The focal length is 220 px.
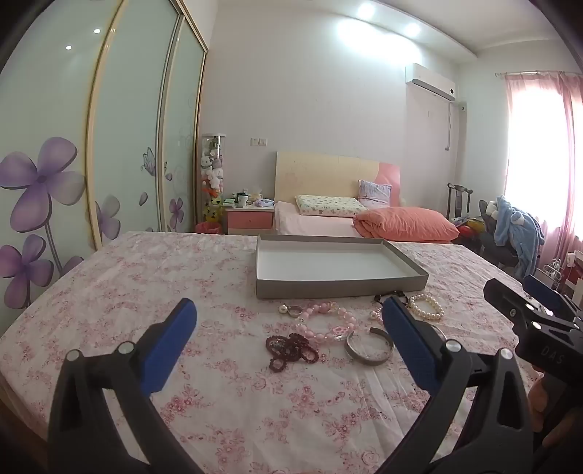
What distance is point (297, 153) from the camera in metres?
2.27

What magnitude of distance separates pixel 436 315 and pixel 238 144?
7.780 feet

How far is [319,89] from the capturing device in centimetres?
210.0

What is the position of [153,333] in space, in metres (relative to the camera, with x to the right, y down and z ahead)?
(-0.053, 0.037, 0.069)

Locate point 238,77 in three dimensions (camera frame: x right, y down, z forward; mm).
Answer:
(-578, -1755, 1952)

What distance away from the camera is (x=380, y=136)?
2.34 metres

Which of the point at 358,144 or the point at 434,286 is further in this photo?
the point at 358,144

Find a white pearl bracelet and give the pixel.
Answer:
(426,306)

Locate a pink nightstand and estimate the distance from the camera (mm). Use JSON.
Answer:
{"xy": [250, 218], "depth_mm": 2130}

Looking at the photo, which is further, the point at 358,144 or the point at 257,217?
the point at 358,144

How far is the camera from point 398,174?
2.44m

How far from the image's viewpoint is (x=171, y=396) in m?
0.16

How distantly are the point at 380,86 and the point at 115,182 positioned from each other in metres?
2.85

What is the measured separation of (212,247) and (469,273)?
2.225 feet

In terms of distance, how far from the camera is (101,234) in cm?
80.3

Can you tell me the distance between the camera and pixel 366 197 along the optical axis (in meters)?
2.35

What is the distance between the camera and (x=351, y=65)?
79.20 inches

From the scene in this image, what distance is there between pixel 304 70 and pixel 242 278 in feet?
8.33

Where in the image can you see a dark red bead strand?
(289,350)

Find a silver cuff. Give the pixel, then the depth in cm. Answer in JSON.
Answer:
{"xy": [370, 352], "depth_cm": 24.3}

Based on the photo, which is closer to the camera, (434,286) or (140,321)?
(140,321)

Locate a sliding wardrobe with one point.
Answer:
(72, 146)

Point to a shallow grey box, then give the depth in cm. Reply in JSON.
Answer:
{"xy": [341, 288], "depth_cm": 35.0}
